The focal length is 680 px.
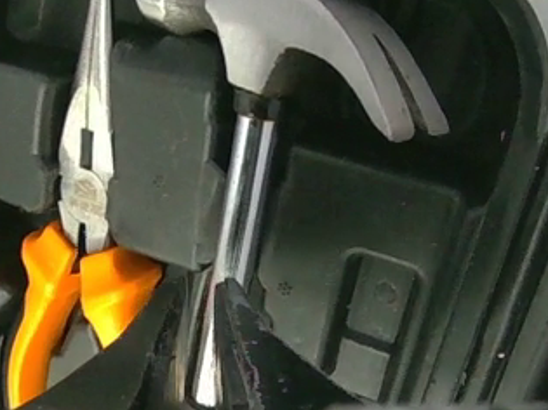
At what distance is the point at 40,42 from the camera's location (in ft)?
0.58

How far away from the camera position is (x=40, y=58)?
17.2cm

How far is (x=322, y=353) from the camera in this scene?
0.16m

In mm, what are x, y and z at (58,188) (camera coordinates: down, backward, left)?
(-4, -179, 58)

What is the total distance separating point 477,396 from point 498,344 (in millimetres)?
13

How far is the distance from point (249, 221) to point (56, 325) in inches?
3.13

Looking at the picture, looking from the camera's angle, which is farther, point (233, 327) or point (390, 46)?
point (390, 46)

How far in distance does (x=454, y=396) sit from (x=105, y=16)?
11.7cm

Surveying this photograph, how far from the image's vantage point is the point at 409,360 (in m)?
0.15

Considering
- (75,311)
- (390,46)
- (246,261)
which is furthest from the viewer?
(75,311)

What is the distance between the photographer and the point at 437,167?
14.3cm

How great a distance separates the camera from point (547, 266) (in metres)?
0.13

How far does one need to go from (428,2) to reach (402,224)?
46 mm

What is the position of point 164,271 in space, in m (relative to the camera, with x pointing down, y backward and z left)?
(0.018, -0.181, 0.030)

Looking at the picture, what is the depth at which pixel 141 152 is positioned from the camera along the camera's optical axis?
6.35 inches

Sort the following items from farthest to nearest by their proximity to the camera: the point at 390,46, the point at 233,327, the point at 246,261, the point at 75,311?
the point at 75,311 → the point at 246,261 → the point at 390,46 → the point at 233,327

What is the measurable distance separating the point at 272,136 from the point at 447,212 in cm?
3.9

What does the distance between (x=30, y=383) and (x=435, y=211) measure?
0.445 feet

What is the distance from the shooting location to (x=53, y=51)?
17.6 cm

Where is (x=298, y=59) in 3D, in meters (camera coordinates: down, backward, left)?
(-0.029, -0.139, -0.005)

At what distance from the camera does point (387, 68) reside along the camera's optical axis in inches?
4.95

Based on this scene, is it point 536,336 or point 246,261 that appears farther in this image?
point 246,261

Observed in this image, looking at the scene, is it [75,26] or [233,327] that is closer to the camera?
[233,327]
